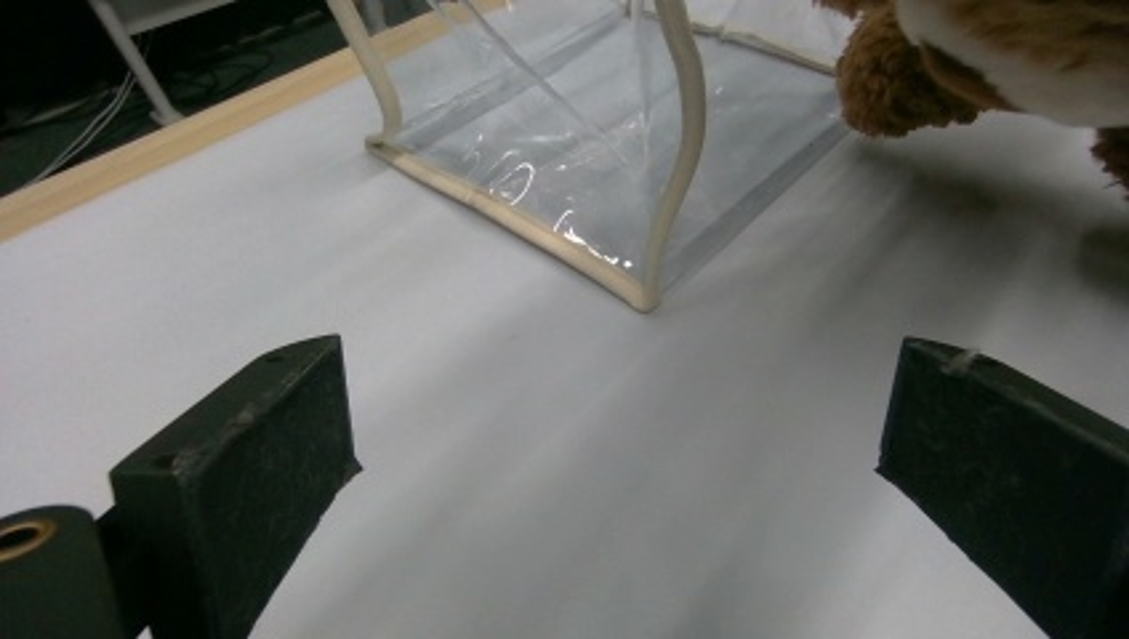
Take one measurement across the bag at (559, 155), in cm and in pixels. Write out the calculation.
True size ≈ 25.0 cm
Edge pixels: (379, 155), (821, 155)
Size in pixels = 821 − 379 = 442 px
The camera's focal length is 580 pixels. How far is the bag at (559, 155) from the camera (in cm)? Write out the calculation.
Distance from the camera = focal length × true size ÷ size in pixels = 580 × 25.0 ÷ 442 = 32.8 cm
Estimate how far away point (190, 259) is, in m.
0.288
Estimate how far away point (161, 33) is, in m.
2.059
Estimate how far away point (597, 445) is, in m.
0.211
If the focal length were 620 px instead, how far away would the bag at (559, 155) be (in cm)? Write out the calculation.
Distance from the camera = focal length × true size ÷ size in pixels = 620 × 25.0 ÷ 442 = 35.1 cm
